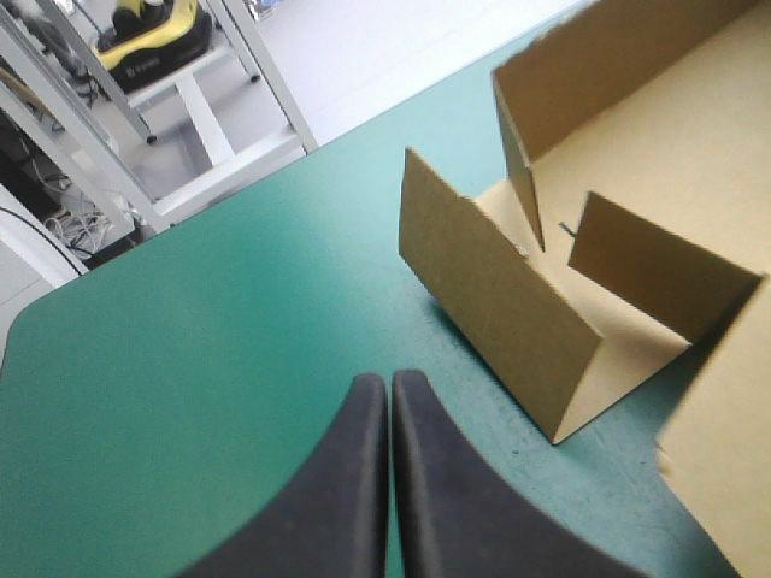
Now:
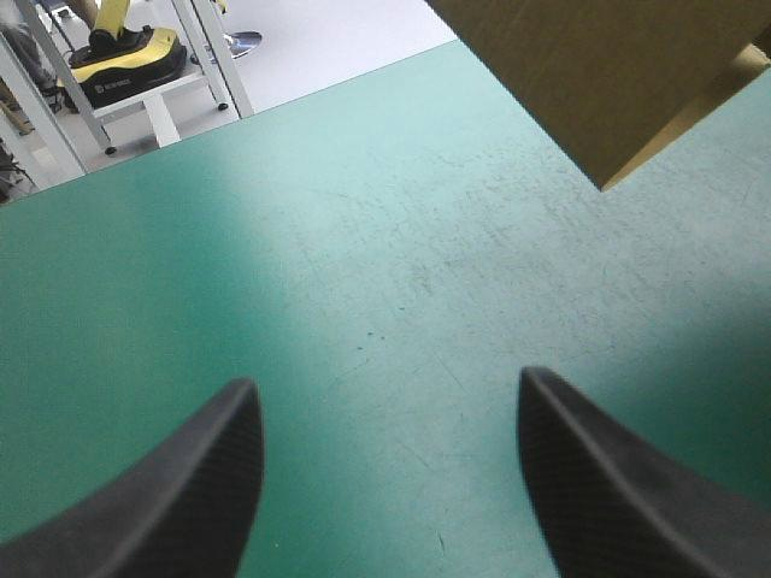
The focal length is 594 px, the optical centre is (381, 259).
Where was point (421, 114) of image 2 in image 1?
[489, 149]
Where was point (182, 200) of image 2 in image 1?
[236, 277]
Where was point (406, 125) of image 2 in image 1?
[474, 166]
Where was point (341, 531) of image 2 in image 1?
out of view
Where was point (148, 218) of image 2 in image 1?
[203, 302]
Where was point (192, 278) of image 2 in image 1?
[259, 390]
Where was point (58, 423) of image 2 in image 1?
out of view
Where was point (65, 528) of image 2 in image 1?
on the gripper
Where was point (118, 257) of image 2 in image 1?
[177, 357]
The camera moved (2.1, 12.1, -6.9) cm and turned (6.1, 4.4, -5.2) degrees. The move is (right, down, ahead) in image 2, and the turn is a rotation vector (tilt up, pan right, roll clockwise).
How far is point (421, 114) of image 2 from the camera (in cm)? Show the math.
In image 1: (489, 149)
Lens distortion: small
Corrected for the turn = (489, 149) rotated by (-6.1, -4.4, 5.2) degrees = (448, 222)
Parallax in y = 222 - 114 = 108 px
Pixels from centre = 222 - 259 = -37 px
Depth = (focal length * move down - pixels from centre * move ahead) / parallax = (594 * 12.1 - (-37) * (-6.9)) / 108 = (7187.4 - 255.3) / 108 = 6932.1 / 108 = 64.2 cm
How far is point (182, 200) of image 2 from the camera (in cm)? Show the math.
In image 1: (236, 277)
Lens distortion: small
Corrected for the turn = (236, 277) rotated by (-6.1, -4.4, 5.2) degrees = (181, 326)
Parallax in y = 326 - 200 = 126 px
Pixels from centre = 326 - 259 = 67 px
Depth = (focal length * move down - pixels from centre * move ahead) / parallax = (594 * 12.1 - 67 * (-6.9)) / 126 = (7187.4 - (-462.3)) / 126 = 7649.7 / 126 = 60.7 cm
